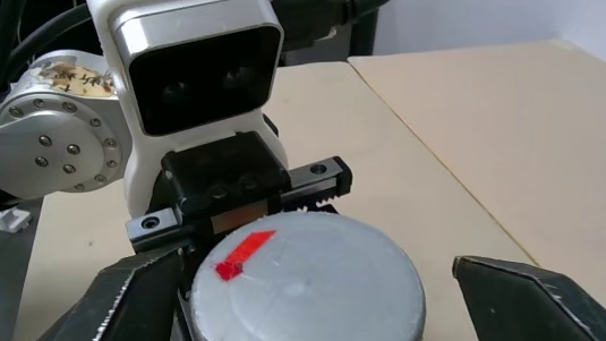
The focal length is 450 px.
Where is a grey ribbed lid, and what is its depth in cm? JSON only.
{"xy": [309, 334], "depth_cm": 8.4}
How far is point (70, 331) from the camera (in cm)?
6.4
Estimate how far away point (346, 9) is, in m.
0.14
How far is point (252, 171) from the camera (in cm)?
14.6
